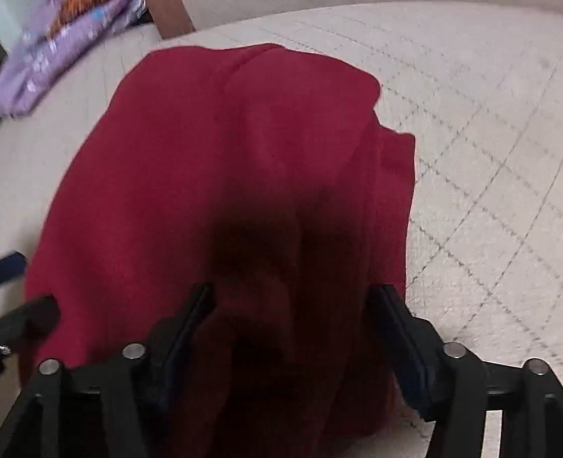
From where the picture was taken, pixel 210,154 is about 133 mm away.
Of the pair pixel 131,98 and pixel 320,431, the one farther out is pixel 131,98.
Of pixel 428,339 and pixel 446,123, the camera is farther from pixel 446,123.
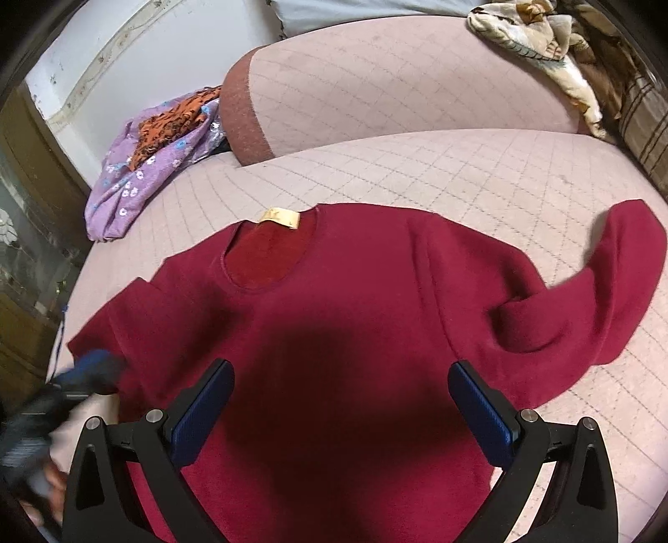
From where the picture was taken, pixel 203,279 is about 233 mm away.
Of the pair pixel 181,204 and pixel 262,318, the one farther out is pixel 181,204.
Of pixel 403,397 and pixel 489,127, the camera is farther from pixel 489,127.
